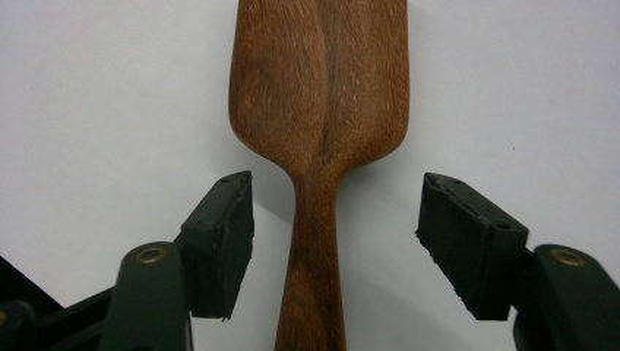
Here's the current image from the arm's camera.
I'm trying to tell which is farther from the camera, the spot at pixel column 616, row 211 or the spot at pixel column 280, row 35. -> the spot at pixel column 616, row 211
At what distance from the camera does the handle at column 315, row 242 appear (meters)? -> 0.123 m
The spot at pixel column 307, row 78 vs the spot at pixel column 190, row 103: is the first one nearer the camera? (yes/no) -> yes
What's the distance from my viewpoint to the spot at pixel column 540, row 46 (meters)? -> 0.196 m
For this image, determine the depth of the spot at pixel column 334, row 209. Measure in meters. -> 0.129 m
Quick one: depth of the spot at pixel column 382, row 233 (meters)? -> 0.152 m
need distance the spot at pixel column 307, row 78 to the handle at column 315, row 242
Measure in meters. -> 0.067 m
